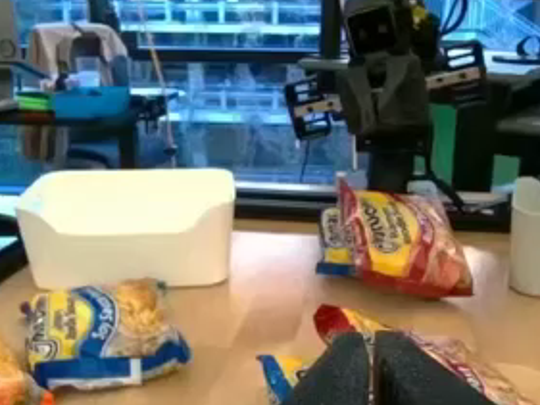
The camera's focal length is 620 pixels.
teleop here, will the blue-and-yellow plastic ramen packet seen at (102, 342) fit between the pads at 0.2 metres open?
Yes.
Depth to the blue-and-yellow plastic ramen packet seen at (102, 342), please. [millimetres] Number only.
437
